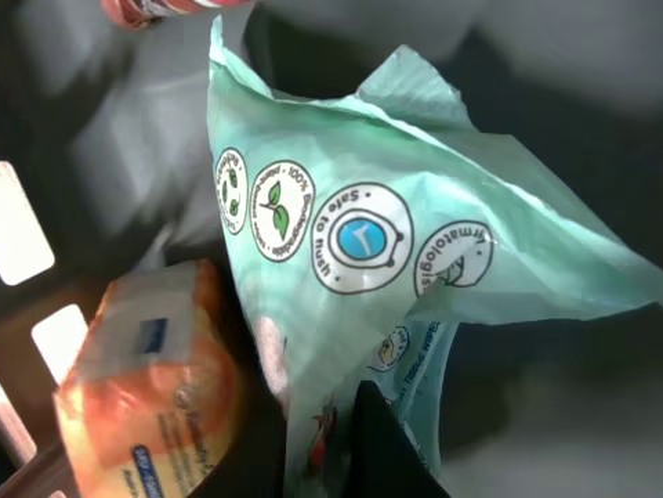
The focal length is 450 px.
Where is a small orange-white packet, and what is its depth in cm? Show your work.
Location: (148, 394)
Endpoints: (57, 407), (237, 368)
Size in pixels = sqrt((237 - 57)**2 + (407 - 368)**2) = 184 px
True size ~ 3.4 cm
Depth = focal length * true size / size in pixels = 450 * 3.4 / 184 = 8.3 cm
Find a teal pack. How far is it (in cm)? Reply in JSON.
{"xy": [406, 228], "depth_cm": 7.5}
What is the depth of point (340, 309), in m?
0.077
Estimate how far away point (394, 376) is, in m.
0.095
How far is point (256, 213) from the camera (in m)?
0.079
